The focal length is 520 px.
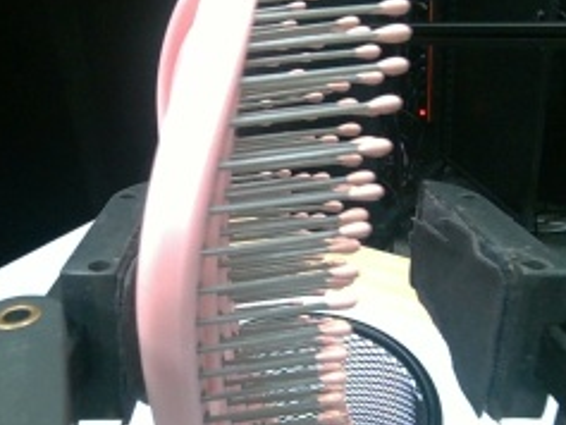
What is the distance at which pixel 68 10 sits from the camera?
108.7 centimetres

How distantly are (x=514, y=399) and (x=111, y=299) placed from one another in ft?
0.20

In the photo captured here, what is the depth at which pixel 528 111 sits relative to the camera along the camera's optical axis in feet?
4.83

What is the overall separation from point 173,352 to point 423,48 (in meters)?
1.92

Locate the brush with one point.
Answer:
(199,232)

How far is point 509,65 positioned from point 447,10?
31.9cm

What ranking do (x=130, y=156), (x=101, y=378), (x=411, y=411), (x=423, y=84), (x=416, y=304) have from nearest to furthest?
1. (x=101, y=378)
2. (x=411, y=411)
3. (x=416, y=304)
4. (x=130, y=156)
5. (x=423, y=84)

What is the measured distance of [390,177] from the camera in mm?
1740

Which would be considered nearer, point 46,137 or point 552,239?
point 46,137

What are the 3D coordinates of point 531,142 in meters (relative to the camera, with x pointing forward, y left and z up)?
(1.492, -0.695, 0.200)

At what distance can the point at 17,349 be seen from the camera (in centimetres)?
5.9

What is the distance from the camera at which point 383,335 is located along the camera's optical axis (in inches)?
7.75

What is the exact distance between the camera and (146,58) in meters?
1.28

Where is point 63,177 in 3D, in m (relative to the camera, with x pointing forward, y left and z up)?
(1.186, 0.517, 0.081)

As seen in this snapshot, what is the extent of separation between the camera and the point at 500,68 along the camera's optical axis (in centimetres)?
156.3

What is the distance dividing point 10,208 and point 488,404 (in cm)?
120.2

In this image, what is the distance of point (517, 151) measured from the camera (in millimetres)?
1567
